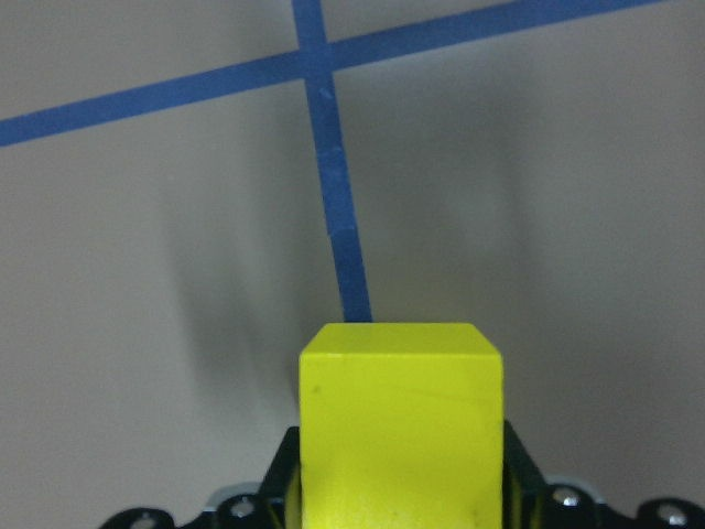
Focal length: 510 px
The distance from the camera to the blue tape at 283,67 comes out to 176 millimeters.
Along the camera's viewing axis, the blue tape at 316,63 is 174 millimeters out.
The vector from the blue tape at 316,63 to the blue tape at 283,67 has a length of 12 millimeters.
